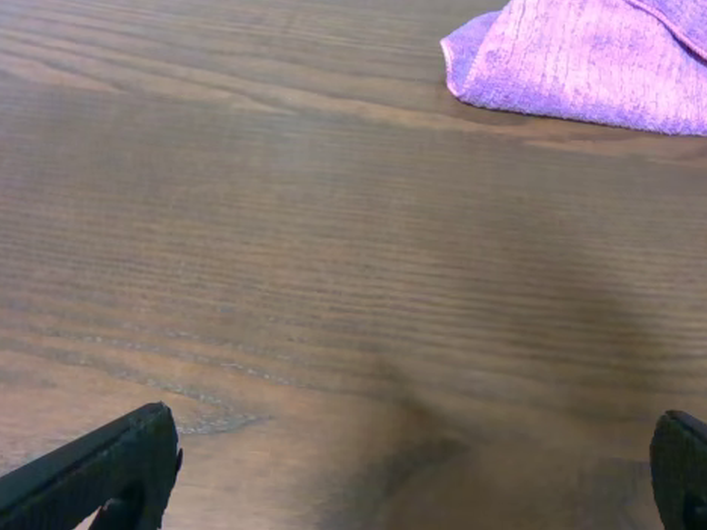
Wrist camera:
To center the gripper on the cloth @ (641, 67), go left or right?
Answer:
Right.
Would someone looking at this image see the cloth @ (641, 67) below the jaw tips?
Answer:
No.
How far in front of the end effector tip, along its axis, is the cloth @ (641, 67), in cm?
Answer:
About 24 cm.
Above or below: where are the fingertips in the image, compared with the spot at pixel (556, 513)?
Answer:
Above.
